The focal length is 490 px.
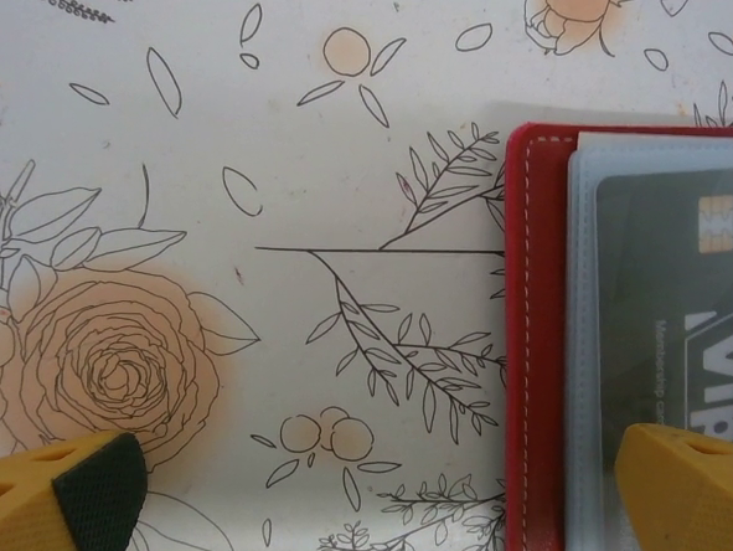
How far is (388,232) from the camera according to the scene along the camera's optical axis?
98 millimetres

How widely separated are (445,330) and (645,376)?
0.042 metres

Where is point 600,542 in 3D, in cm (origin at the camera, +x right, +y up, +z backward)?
(5.0, -5.7, -10.3)

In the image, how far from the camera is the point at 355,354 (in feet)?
0.327

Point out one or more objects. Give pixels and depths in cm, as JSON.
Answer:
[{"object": "flowered bench", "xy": [223, 159], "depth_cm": 9.3}]

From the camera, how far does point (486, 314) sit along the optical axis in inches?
4.02

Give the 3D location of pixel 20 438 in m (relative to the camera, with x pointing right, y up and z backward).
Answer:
(-0.067, -0.031, -0.094)

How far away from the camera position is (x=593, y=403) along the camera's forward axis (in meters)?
0.100

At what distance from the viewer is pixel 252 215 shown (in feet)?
0.312

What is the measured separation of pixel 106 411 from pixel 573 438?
9.4 centimetres

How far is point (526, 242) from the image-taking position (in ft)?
0.333

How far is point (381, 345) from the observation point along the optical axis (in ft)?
0.329

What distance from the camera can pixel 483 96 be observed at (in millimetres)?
98

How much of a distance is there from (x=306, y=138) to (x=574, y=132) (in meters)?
0.054

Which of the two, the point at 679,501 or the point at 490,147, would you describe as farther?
the point at 490,147

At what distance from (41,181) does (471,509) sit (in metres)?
0.109

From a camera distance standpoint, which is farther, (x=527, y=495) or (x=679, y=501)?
(x=527, y=495)
